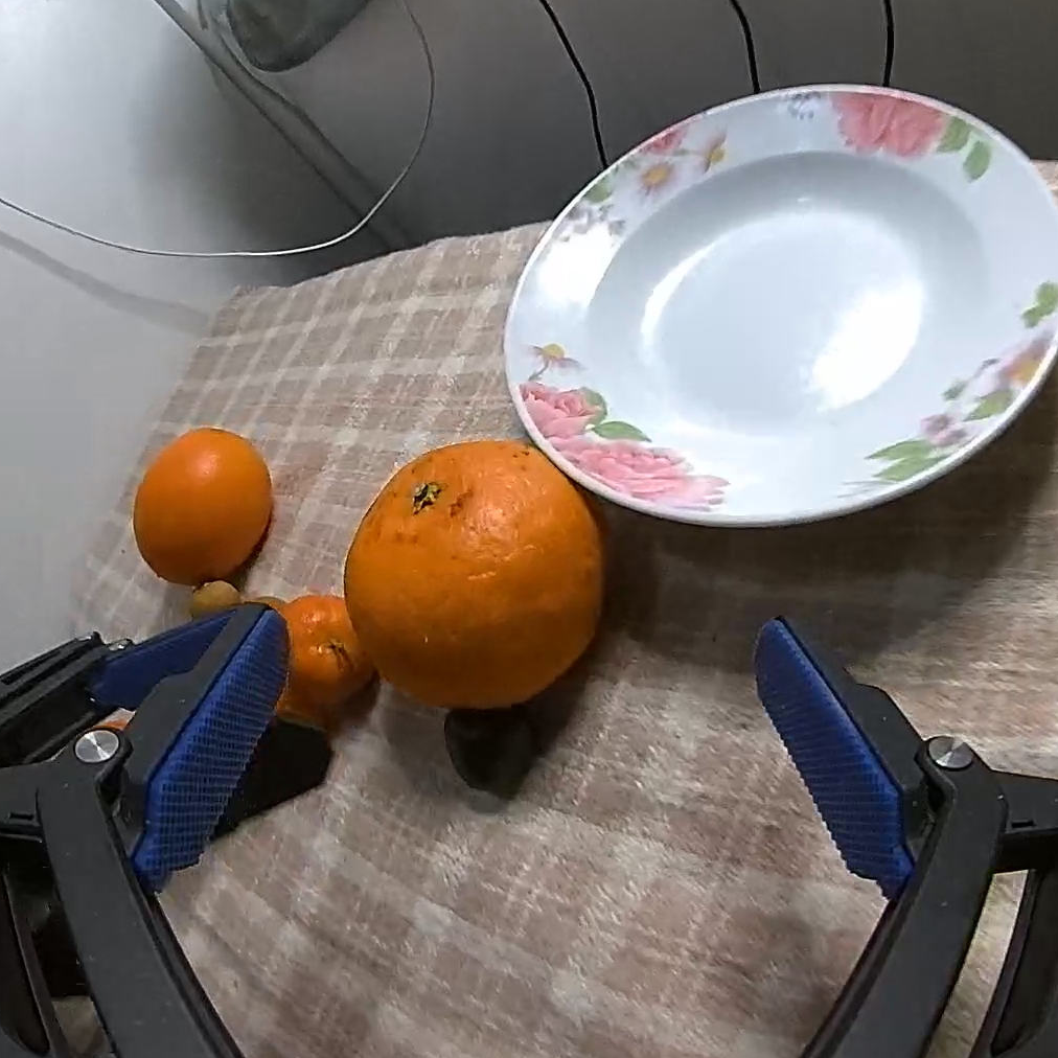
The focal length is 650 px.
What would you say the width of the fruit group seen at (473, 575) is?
64 millimeters
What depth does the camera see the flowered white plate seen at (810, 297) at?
185 millimeters
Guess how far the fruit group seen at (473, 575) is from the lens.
141 millimeters
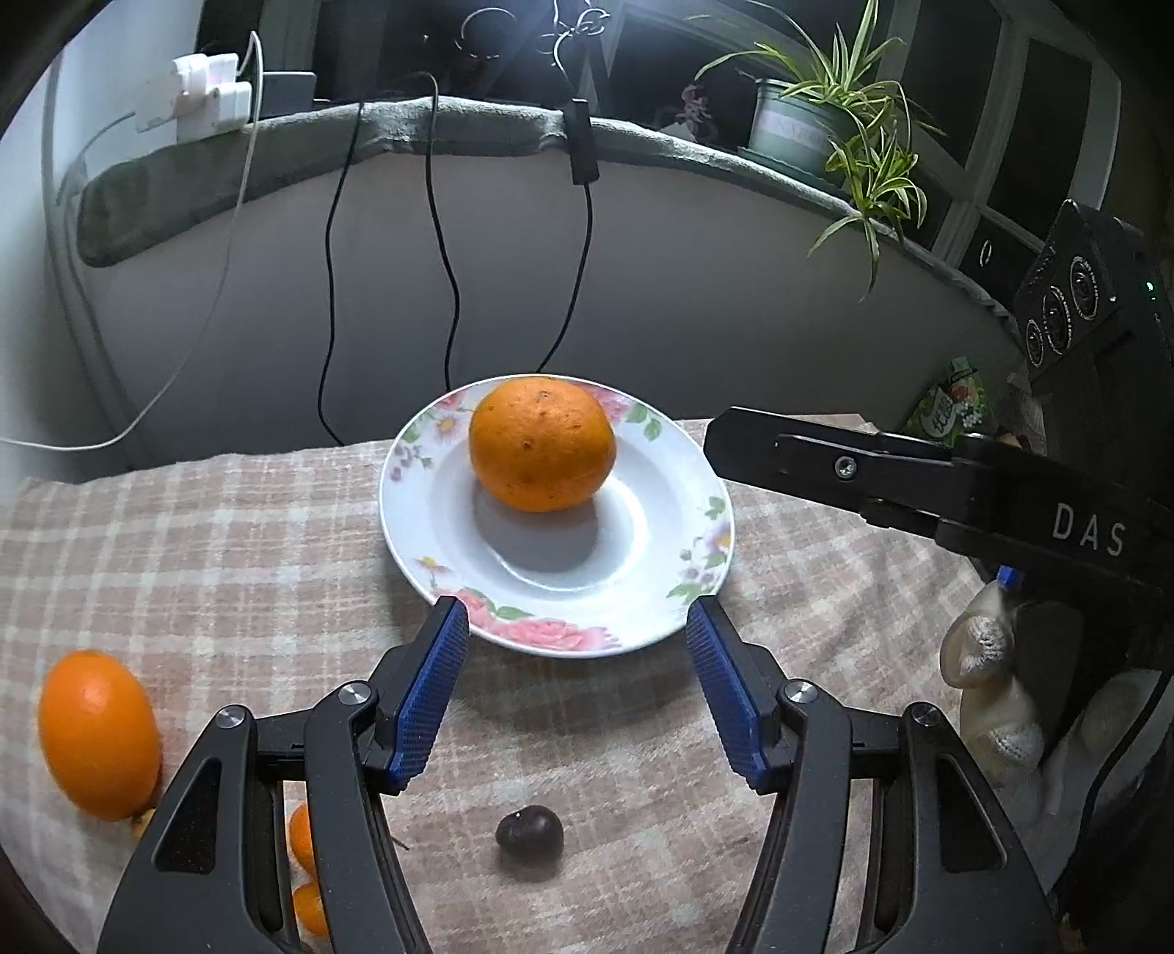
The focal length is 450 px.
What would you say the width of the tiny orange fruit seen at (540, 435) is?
69 millimeters
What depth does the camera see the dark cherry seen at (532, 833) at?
124 millimeters
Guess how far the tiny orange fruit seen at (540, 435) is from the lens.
199 millimeters
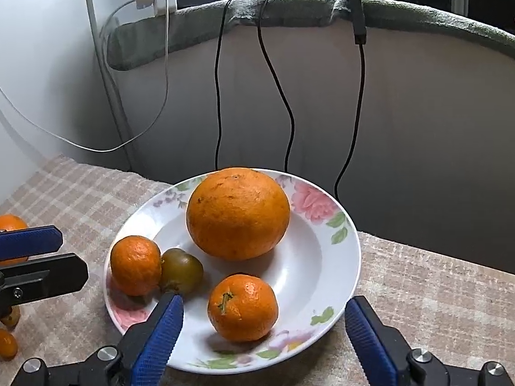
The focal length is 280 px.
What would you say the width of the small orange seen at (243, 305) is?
36 millimeters
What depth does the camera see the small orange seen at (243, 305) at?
132 millimeters
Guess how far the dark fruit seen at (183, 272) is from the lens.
174 millimeters
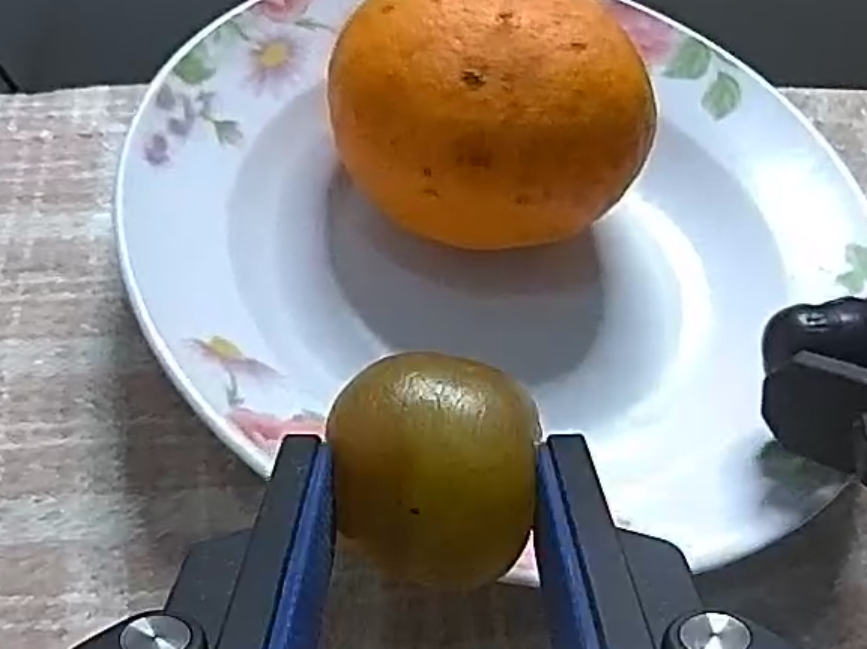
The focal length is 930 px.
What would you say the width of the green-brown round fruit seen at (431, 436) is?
26 millimeters
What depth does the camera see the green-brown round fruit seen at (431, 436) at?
114 millimeters
